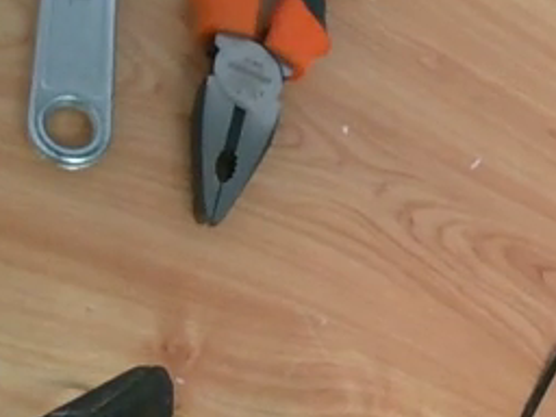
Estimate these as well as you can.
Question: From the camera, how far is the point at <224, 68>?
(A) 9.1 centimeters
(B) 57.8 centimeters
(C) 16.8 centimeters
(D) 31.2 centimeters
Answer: D

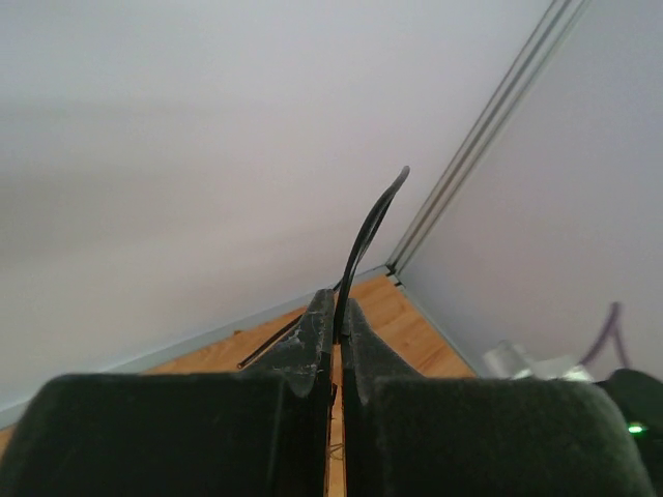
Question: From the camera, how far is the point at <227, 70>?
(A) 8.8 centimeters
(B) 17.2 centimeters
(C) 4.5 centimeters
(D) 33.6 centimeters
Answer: D

